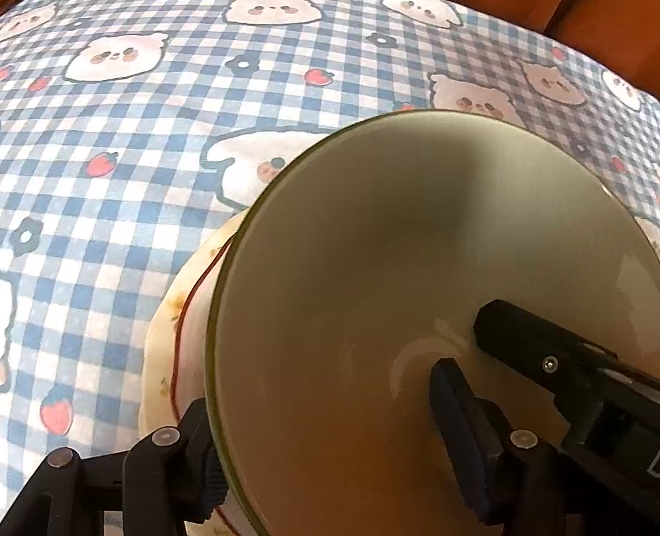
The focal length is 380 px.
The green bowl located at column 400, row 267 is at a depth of 11.9 centimetres.
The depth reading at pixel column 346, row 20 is 33.0 centimetres.
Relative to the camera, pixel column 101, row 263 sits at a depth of 18.9 centimetres.
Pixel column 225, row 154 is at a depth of 23.2 centimetres.
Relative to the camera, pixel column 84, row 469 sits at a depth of 6.4 centimetres.
